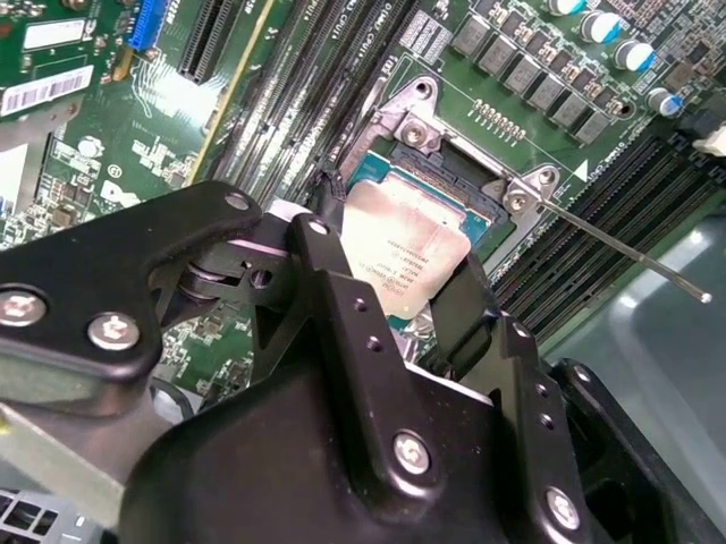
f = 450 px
Operator: Depth reading at the spot at pixel (x=287, y=124)?
Robot: 15.9 centimetres
Operator: Depth to the spot at pixel (x=658, y=54), please.
Robot: 14.4 centimetres
Operator: How long would a straight line from the spot at pixel (x=454, y=508) to the cpu at (x=406, y=251) be?
Robot: 9.2 centimetres
Operator: How far into the scene is the cpu at (x=406, y=251), counting from the camera?
Robot: 14.9 centimetres
Operator: Tell me the depth offset from the spot at pixel (x=454, y=508) to the spot at pixel (x=705, y=355).
Robot: 8.7 centimetres
Operator: Figure out the depth difference between the thin socket lever at (x=635, y=257) and the closer spot at pixel (x=20, y=321)
Robot: 6.8 centimetres
Operator: What is the direct line distance between the spot at pixel (x=705, y=355) and the thin socket lever at (x=635, y=257)?
Robot: 6.1 centimetres
Operator: Taking depth into account, what's the distance between the spot at pixel (x=658, y=54) and the spot at pixel (x=683, y=194)?
Robot: 5.2 centimetres
